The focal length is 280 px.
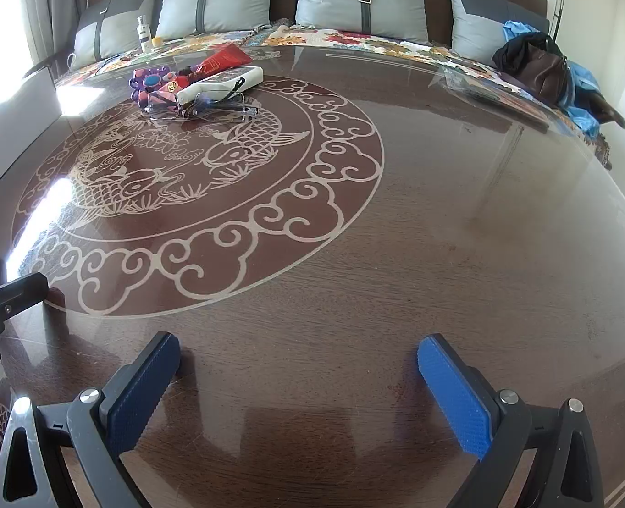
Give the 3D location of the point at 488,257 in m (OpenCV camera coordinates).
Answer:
(0.107, 0.002, 0.148)

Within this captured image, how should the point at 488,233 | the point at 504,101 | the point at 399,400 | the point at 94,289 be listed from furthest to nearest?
the point at 504,101, the point at 488,233, the point at 94,289, the point at 399,400

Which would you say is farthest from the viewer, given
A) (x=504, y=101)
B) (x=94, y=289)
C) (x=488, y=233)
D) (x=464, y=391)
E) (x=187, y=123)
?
(x=504, y=101)

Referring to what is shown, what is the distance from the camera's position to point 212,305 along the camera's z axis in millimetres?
124

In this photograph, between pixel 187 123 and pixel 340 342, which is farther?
pixel 187 123

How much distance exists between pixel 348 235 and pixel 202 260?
0.079 m

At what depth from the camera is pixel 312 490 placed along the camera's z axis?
79 millimetres

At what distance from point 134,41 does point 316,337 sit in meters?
1.564

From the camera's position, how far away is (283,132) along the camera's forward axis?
0.213 m

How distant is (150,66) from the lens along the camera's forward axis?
38.9 cm

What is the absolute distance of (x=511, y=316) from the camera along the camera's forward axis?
12.5cm

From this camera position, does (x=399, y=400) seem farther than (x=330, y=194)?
No

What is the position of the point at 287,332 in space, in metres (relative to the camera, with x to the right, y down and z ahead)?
(-0.011, 0.034, 0.119)

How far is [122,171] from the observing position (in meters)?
0.183

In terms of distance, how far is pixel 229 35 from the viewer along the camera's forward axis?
0.804 metres

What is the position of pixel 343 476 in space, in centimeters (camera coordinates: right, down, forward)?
(1.3, 8.5, 8.4)

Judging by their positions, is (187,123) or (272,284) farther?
(187,123)

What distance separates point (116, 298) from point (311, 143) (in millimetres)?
170

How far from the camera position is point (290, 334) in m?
0.119

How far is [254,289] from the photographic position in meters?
0.130

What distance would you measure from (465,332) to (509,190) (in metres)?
0.145

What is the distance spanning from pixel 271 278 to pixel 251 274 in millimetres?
10

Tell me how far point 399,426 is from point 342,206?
121 mm
